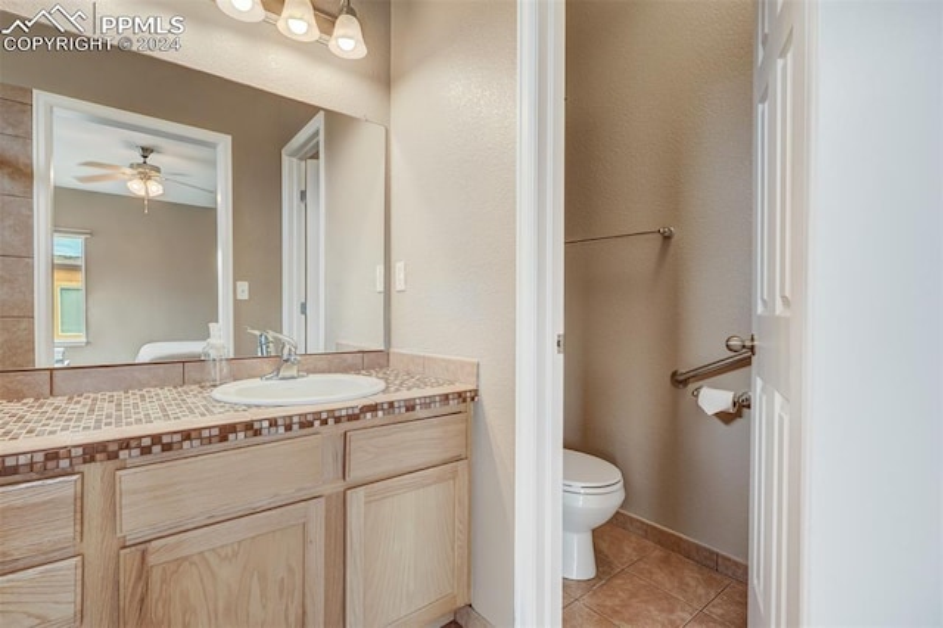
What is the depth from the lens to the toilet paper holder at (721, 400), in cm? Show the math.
Edges: (691, 394), (751, 403)
True size across the view ≈ 20.9 cm
Size in pixels = √((751 - 691)² + (403 - 394)²) = 61 px
Focal length ≈ 440 px
Distance = focal length · true size / size in pixels = 440 · 20.9 / 61 = 150.8 cm
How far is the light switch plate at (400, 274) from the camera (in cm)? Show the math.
Edges: (399, 261), (400, 292)
True size across the view ≈ 12.1 cm
Size in pixels = √((400 - 399)² + (292 - 261)²) = 31 px
Distance = focal length · true size / size in pixels = 440 · 12.1 / 31 = 171.7 cm
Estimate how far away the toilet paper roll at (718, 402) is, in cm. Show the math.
Edges: (696, 395), (735, 395)
True size across the view ≈ 13.9 cm
Size in pixels = 735 - 696 = 39 px
Distance = focal length · true size / size in pixels = 440 · 13.9 / 39 = 156.8 cm
